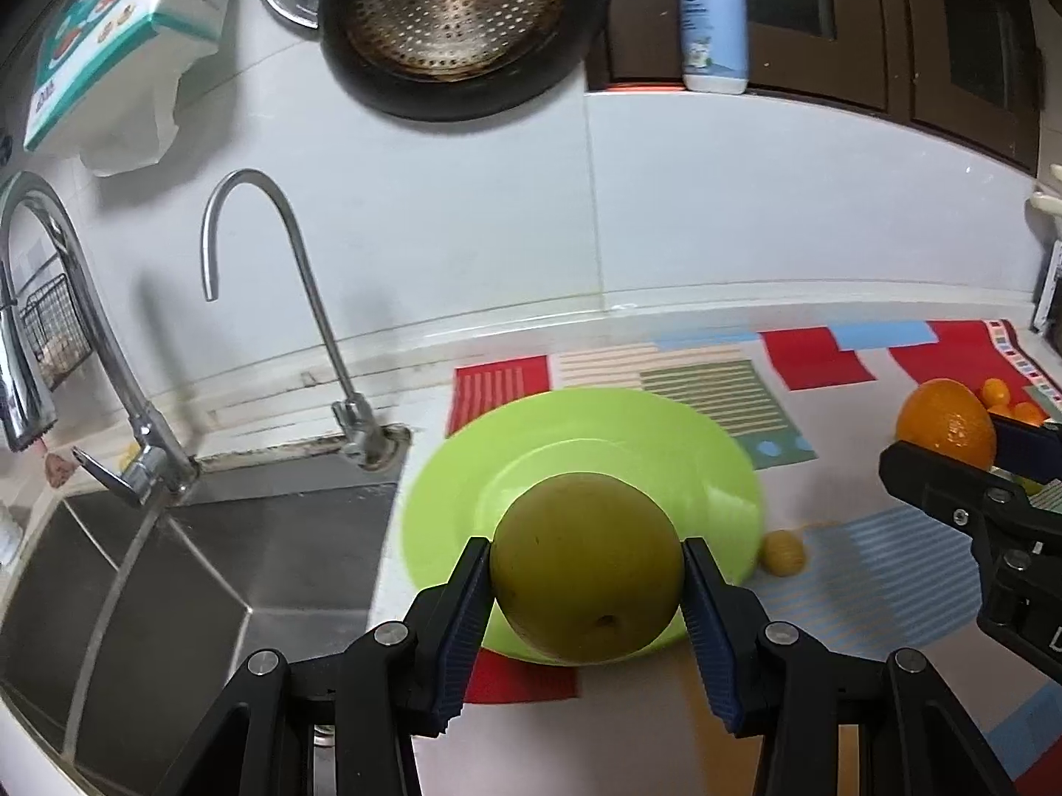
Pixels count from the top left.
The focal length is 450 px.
Want the small yellow fruit at <784, 552> farther from the image centre? Push it from which side, right or left? Left
Scanning the image like a line of Arabic text, which would you come to first, the large yellow-green round fruit at <587, 566> or the small yellow fruit at <784, 552>? The small yellow fruit
Is the claim 'the small yellow fruit at <784, 552> is nearer the camera than the large yellow-green round fruit at <587, 566>' false? Yes
Which of the large yellow-green round fruit at <587, 566> or the small yellow fruit at <784, 552> would a ball rolled straight from the camera at constant speed take longer to hit, if aimed at each in turn? The small yellow fruit
